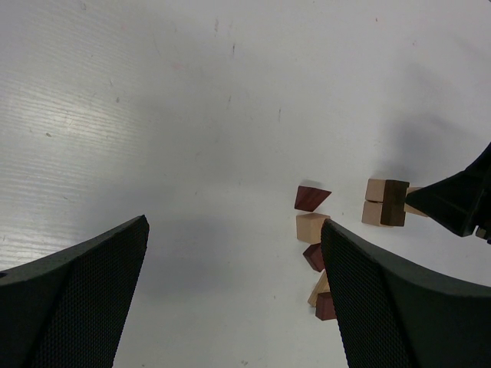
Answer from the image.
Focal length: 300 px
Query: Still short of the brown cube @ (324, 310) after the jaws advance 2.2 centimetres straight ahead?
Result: yes
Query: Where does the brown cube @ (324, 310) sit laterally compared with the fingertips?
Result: right: 10.4 centimetres
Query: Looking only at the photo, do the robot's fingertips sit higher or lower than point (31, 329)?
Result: higher
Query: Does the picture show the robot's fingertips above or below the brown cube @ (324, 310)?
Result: above
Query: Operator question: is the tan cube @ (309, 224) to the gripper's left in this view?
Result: no
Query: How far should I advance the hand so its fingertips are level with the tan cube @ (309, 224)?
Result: ~10.7 centimetres
